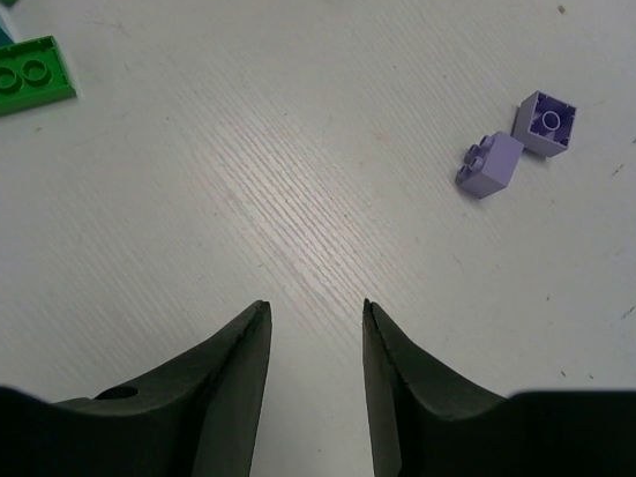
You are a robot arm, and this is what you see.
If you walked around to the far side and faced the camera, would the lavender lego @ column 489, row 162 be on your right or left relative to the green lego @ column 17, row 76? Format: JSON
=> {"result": "left"}
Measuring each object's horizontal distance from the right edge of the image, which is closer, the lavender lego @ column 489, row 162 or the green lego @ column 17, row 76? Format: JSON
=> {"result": "the lavender lego"}
